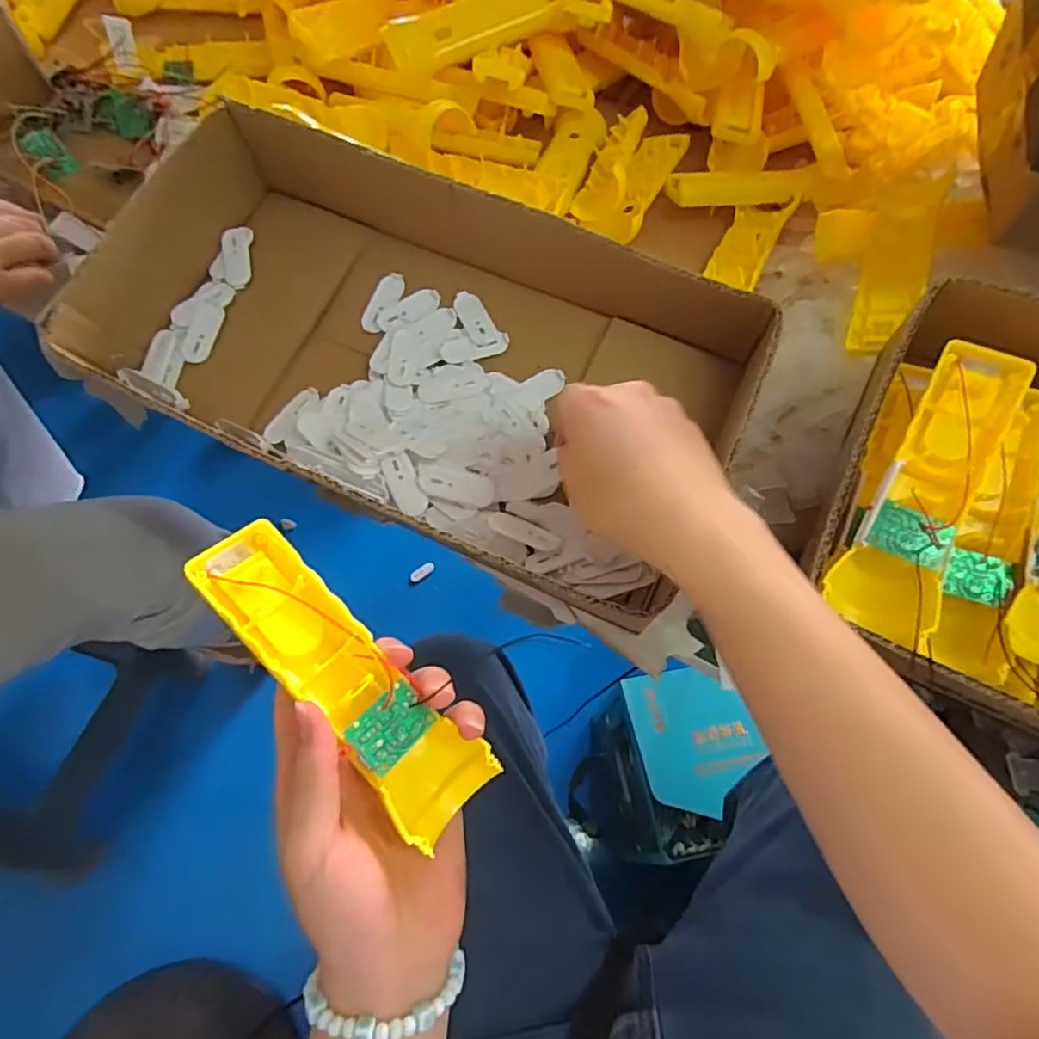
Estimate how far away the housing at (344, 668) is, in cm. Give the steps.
Endpoints: (229, 534), (458, 812)
Real size ≈ 16.1 cm
Size in pixels = √((458 - 229)² + (812 - 534)²) = 360 px
Focal length ≈ 610 px
Depth = focal length · real size / size in pixels = 610 · 16.1 / 360 = 27.3 cm
